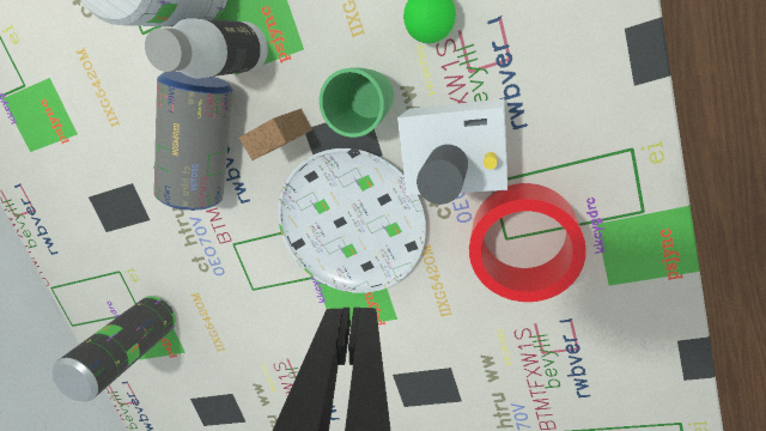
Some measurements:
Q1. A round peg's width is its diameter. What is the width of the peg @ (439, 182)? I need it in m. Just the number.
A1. 0.03

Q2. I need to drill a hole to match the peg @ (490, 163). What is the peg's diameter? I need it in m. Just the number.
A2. 0.01

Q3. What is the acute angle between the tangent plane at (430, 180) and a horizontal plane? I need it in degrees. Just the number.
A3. 0

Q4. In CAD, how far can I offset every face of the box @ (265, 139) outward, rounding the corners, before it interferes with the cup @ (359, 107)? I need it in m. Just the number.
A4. 0.04

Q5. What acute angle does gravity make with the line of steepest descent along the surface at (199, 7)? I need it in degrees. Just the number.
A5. 0

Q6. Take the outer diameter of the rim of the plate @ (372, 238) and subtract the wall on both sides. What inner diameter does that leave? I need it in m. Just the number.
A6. 0.15

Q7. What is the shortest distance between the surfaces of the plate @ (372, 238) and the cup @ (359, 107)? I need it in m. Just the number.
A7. 0.03

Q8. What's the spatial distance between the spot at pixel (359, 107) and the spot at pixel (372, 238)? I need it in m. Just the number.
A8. 0.13

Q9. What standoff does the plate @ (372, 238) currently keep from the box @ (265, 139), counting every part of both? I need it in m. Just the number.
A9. 0.02

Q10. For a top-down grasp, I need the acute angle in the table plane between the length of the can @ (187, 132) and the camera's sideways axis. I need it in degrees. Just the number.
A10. 77

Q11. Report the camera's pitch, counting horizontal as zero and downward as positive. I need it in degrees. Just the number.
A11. 66

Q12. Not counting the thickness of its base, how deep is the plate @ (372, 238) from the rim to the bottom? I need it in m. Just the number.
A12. 0.01

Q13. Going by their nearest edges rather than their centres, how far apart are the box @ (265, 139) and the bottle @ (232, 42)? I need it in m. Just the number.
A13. 0.05

